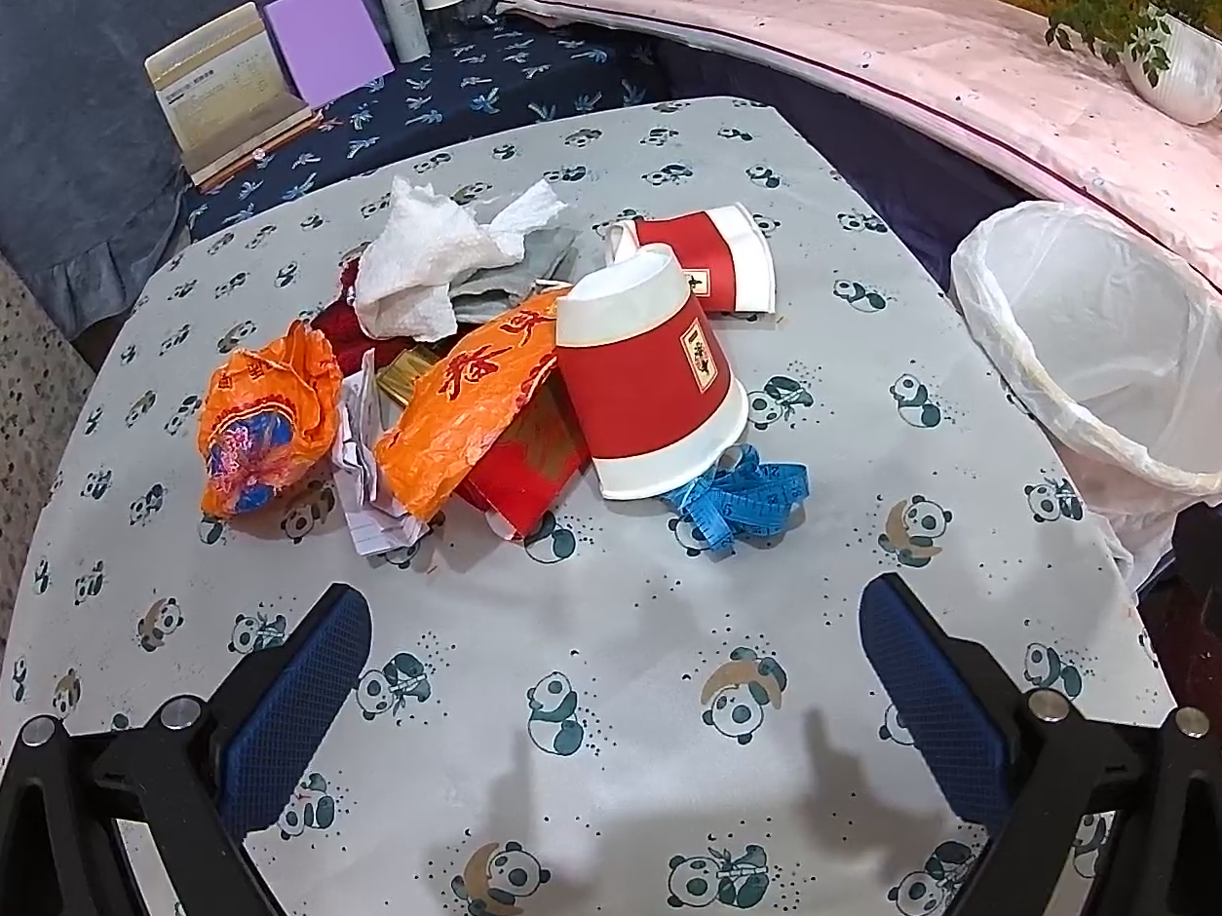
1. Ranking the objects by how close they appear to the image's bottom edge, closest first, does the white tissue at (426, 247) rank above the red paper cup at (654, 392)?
No.
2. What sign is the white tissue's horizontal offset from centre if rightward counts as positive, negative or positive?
Negative.
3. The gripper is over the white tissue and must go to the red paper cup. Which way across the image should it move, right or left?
Right.
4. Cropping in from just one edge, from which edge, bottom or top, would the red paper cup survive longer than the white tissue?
Top.
